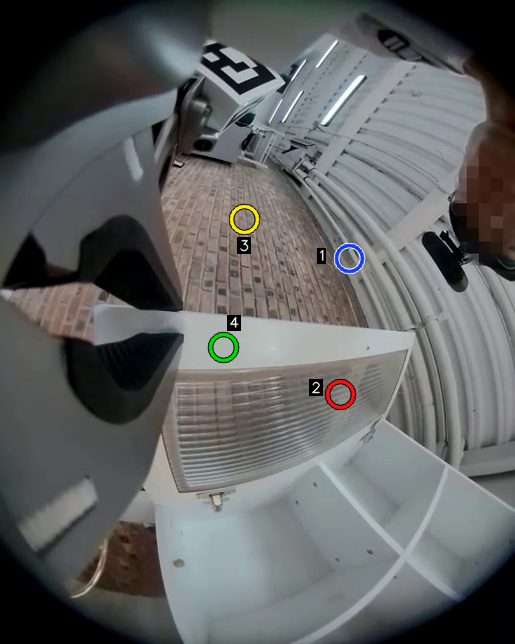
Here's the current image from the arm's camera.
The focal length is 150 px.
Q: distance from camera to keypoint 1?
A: 1260 millimetres.
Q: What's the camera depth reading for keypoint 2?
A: 202 millimetres.
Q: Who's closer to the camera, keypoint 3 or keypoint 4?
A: Keypoint 4.
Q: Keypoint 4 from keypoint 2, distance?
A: 191 millimetres.
